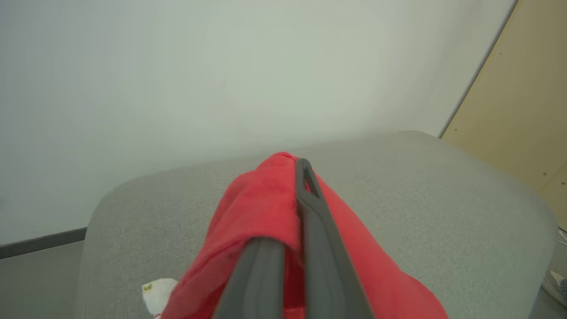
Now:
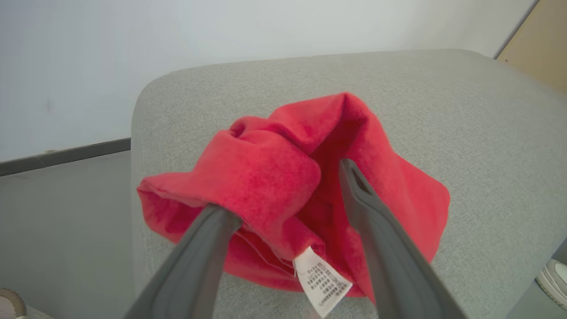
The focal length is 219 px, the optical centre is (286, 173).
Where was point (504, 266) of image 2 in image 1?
out of view
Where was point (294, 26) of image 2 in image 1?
[260, 136]
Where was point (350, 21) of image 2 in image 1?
[309, 130]
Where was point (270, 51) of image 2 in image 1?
[240, 155]
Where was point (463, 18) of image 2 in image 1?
[404, 121]
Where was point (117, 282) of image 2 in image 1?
out of view
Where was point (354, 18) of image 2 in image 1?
[312, 128]
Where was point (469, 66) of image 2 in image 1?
[408, 178]
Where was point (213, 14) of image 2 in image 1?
[187, 131]
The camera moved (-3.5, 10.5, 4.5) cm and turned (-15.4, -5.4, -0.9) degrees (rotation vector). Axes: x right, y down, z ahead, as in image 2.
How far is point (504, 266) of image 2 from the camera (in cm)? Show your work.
In image 1: out of view, so can't triangulate
Depth by eye: about 20.1 cm
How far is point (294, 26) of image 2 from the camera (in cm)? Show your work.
In image 1: (260, 136)
Lens distortion: small
Corrected for the turn = (260, 136) rotated by (15.4, 5.4, 0.9) degrees = (281, 71)
Disparity in y = 71 - 26 = 45 px
Pixels from centre = 71 - 173 = -102 px
Depth = (focal length * move down - pixels from centre * move ahead) / disparity = (219 * 10.5 - (-102) * 4.5) / 45 = (2299.5 - (-459)) / 45 = 2758.5 / 45 = 61.3 cm
